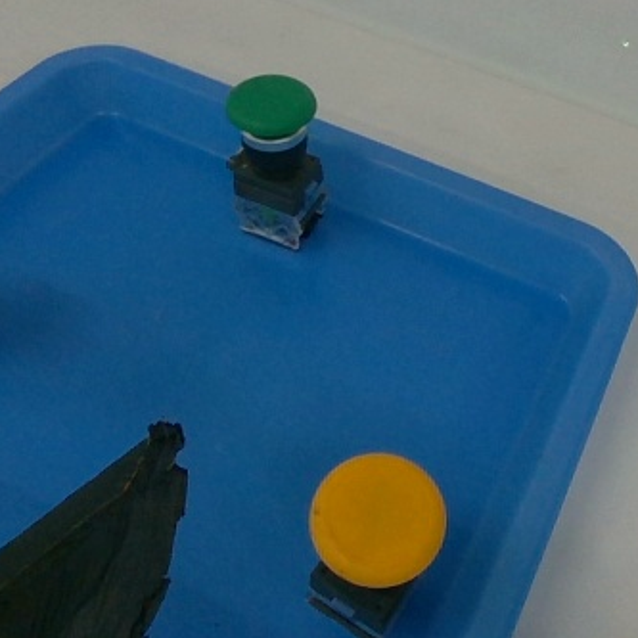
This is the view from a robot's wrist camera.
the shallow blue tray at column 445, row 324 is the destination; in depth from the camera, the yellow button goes farther
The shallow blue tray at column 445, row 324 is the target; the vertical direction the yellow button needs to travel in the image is up.
